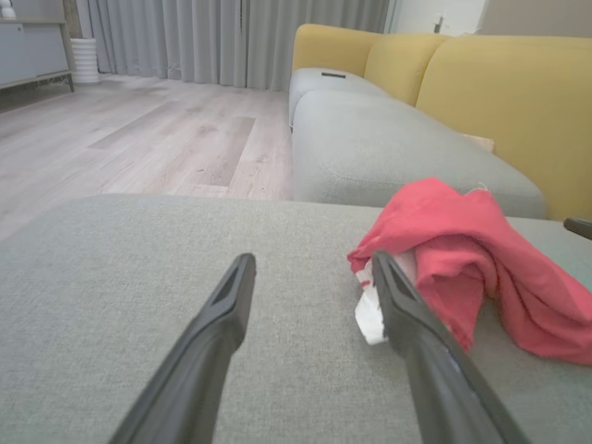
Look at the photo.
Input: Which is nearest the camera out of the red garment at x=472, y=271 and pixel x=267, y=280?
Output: the red garment at x=472, y=271
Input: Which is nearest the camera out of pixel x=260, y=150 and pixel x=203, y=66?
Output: pixel x=260, y=150
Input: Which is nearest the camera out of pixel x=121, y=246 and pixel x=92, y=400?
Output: pixel x=92, y=400
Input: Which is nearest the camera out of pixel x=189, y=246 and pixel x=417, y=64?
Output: pixel x=189, y=246
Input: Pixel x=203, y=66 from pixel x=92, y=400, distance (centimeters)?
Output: approx. 376.2 cm
